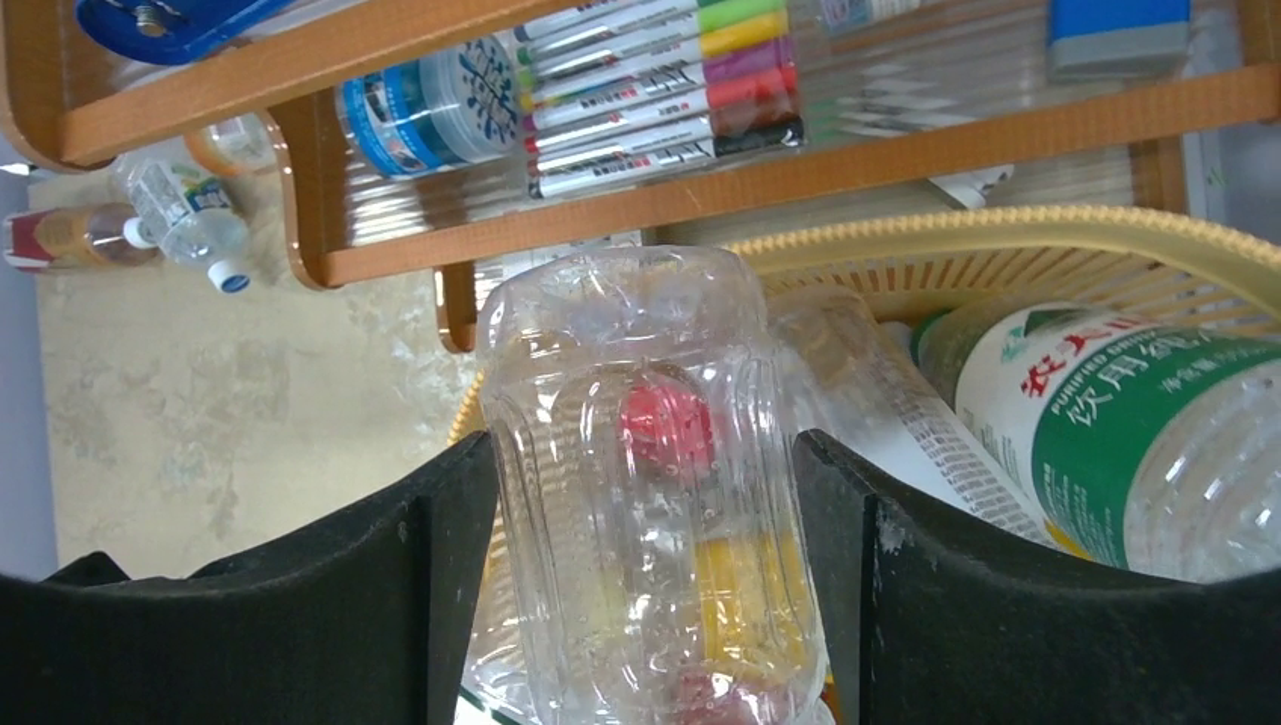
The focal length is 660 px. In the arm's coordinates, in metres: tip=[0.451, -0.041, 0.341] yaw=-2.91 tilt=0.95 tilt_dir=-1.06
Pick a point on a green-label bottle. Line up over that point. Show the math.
Green-label bottle: at (1124, 438)
Spot straight below the gripper: (646, 440)
Error right in the image ≈ 0.100 m
Error up in the image ≈ 0.001 m
Image right, in the arm's axes = (cos(yaw), sin(yaw)) = (cos(-2.91), sin(-2.91)) = (-0.973, -0.230)
Image up, in the arm's axes = (-sin(yaw), cos(yaw)) = (0.230, -0.973)
Move = error right × image right + error up × image up = 0.100 × (-0.973, -0.230) + 0.001 × (0.230, -0.973) = (-0.097, -0.024) m
New position = tip + move = (0.451, -0.041) + (-0.097, -0.024) = (0.354, -0.065) m
Length of the move = √((-0.097)² + (-0.024)²) = 0.100 m
Already lined up (within 0.02 m)? 0.100 ≥ 0.02, so no
